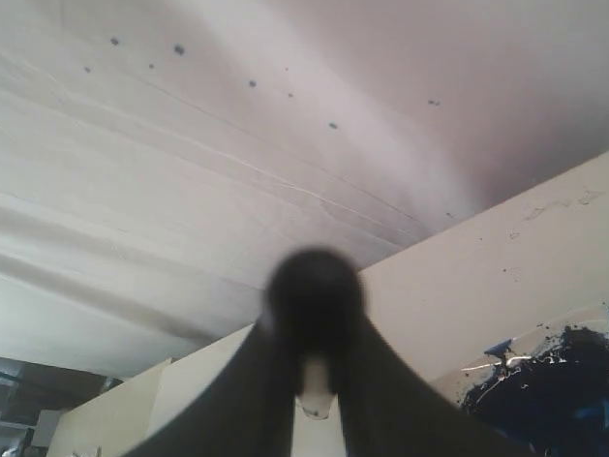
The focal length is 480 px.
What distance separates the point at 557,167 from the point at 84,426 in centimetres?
162.4

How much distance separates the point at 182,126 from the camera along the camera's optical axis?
0.592 meters

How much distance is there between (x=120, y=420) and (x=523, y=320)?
1.191 m

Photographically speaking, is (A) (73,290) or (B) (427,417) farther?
(A) (73,290)

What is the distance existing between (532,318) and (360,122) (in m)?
0.272

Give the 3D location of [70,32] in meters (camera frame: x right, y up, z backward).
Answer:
(-0.237, 0.198, -0.477)

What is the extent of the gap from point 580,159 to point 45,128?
2.174 ft

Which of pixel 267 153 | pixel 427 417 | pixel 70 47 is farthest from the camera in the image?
pixel 267 153

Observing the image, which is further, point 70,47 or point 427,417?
point 70,47

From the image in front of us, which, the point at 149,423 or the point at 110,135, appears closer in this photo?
the point at 110,135

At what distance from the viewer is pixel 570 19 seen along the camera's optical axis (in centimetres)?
40.4

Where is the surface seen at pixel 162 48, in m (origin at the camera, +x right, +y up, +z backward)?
(-0.146, 0.184, -0.484)

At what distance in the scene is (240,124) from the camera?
0.576 m

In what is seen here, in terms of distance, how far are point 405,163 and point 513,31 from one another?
211 millimetres

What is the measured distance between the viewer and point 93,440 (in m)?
1.447

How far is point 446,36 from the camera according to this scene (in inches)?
16.95

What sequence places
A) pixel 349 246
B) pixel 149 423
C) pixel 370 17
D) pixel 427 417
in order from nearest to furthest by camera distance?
pixel 427 417
pixel 370 17
pixel 349 246
pixel 149 423

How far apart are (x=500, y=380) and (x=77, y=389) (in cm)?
214.8

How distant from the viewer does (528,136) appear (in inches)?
20.88

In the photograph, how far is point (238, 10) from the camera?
1.416 ft

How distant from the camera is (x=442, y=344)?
474 millimetres

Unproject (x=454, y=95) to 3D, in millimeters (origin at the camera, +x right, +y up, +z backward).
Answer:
(155, 138, -491)

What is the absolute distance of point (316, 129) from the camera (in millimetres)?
566
